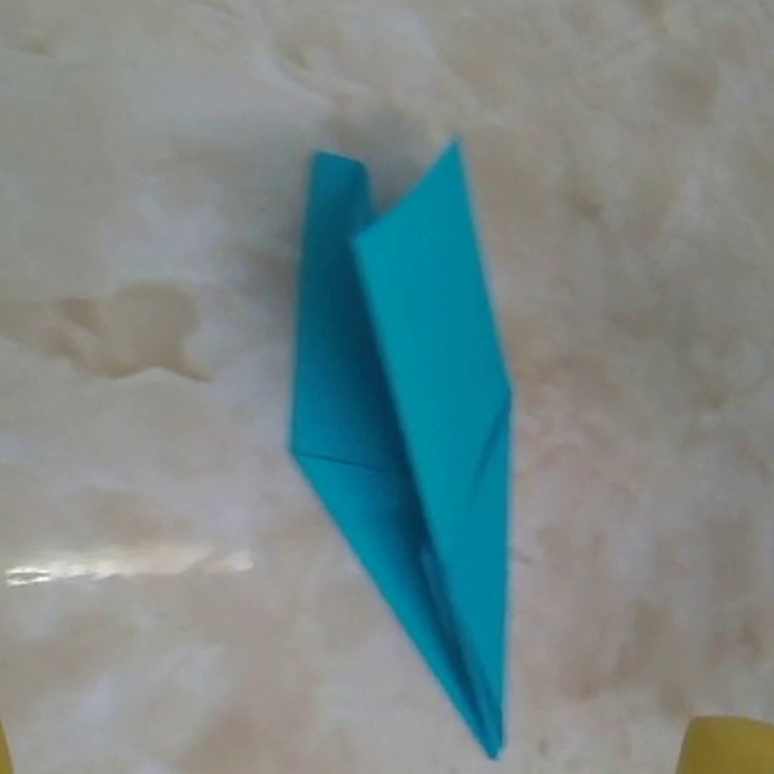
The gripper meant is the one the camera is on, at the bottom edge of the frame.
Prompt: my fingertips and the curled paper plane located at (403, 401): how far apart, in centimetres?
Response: 14.1 cm

